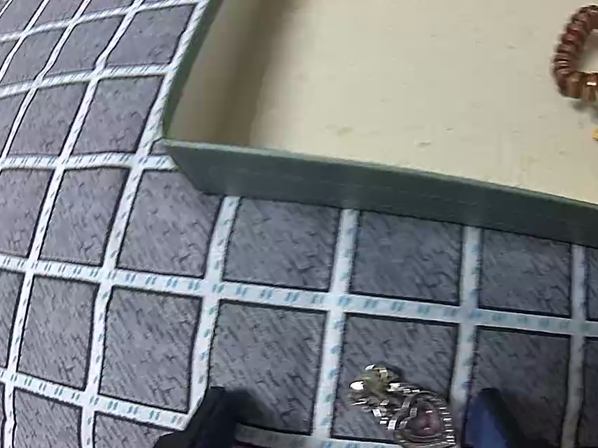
With the shallow cream tray located at (320, 170) as the goal, is the required motion of the silver heart pendant to the left or to the right in the image?
A: right
B: left
-> B
From what you can see on screen, is the shallow cream tray located at (320, 170) up or down from the silver heart pendant?
A: up
B: down
-> A
